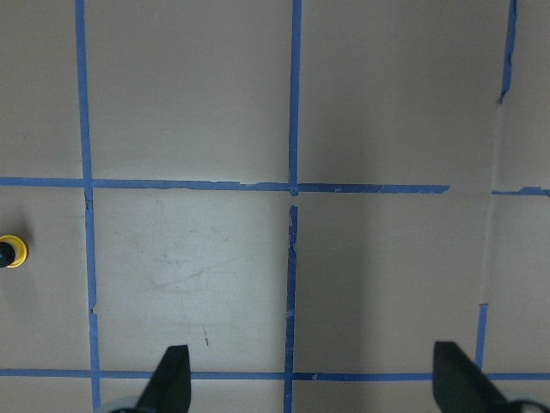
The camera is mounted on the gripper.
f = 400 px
The point at (314, 166) appears at a camera distance of 0.466 m.
In this image, the depth of the point at (50, 266) is roughly 0.476 m.
In this image, the depth of the point at (436, 25) is roughly 0.447 m.
The estimated depth of the point at (197, 286) from the camera is 0.484 m.
The range from the camera to the point at (10, 235) is 0.469 m.
The range from the camera to the point at (229, 24) is 0.442 m.
Seen from the camera, the point at (199, 158) lies at a depth of 0.462 m.
